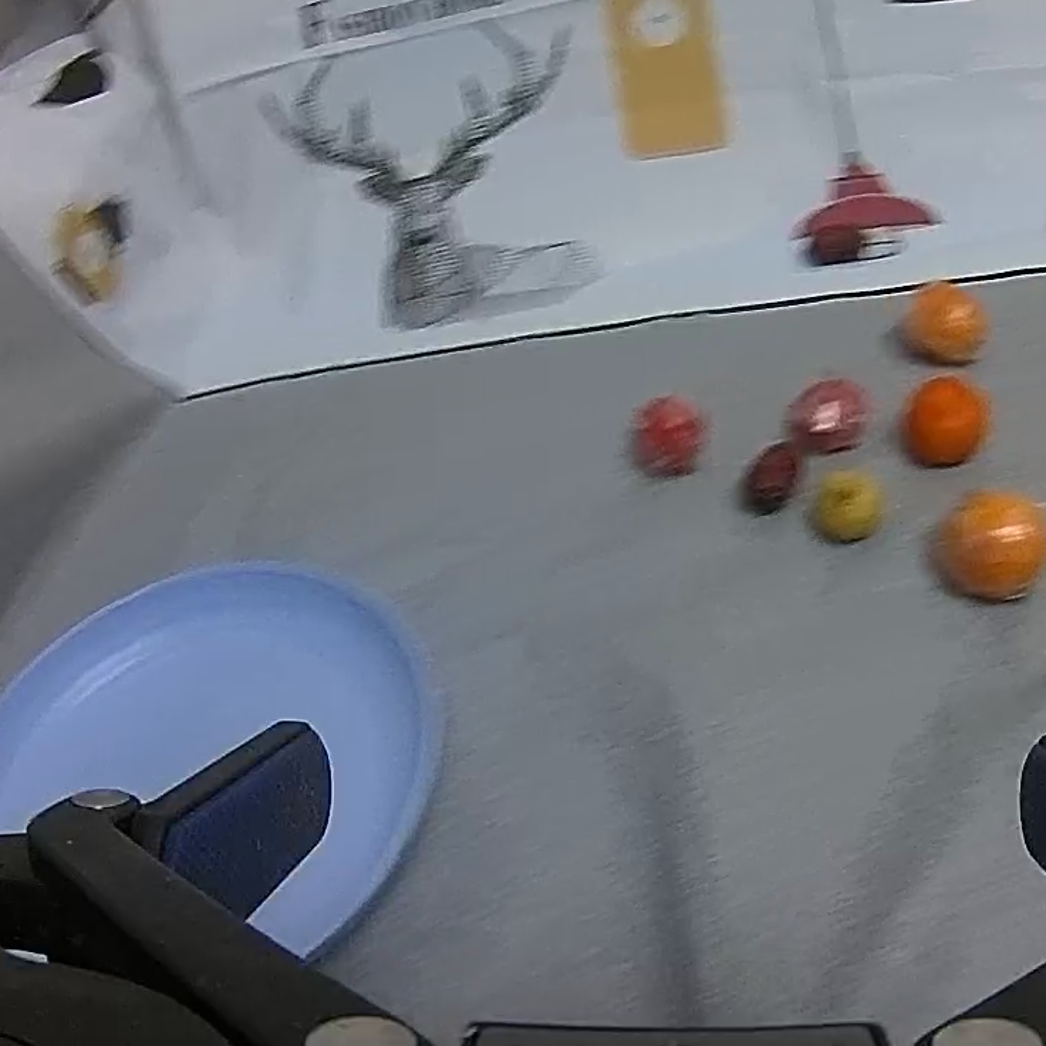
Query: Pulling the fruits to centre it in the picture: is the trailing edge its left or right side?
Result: Right
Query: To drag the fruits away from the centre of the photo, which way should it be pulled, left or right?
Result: Right
